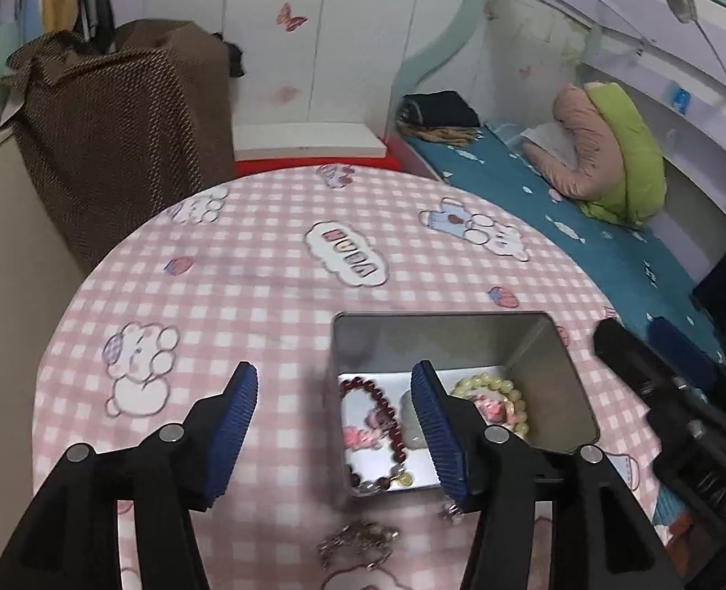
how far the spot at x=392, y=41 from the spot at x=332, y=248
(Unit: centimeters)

139.9

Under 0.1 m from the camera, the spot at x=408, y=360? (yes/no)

no

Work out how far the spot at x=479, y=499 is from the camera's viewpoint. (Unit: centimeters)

6.4

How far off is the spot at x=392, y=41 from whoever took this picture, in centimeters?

119.7

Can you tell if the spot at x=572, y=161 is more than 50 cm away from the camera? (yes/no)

yes

